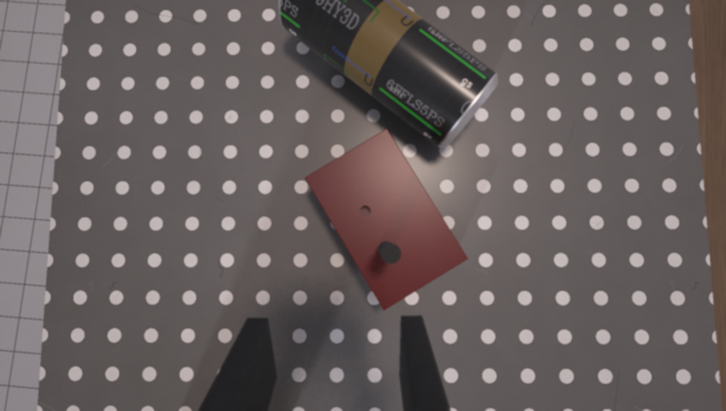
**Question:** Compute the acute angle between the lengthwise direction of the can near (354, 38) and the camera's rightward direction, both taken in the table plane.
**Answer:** ~39 degrees

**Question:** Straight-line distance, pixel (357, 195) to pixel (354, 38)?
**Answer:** ~8.8 centimetres

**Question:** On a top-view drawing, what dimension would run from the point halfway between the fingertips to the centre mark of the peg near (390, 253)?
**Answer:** ~3.2 centimetres

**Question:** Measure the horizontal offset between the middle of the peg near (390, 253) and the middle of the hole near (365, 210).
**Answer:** ~2.5 centimetres

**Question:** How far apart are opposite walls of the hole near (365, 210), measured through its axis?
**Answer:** ~0.6 centimetres

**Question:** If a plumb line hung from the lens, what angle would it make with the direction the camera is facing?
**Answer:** ~5 degrees

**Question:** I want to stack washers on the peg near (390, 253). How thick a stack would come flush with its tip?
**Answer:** ~4.6 centimetres

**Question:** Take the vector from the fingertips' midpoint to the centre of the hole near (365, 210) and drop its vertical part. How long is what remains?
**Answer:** ~4.8 centimetres

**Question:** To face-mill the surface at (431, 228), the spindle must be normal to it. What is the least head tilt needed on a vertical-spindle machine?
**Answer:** ~0 degrees

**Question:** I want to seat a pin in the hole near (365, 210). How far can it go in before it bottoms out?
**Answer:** ~0.5 centimetres

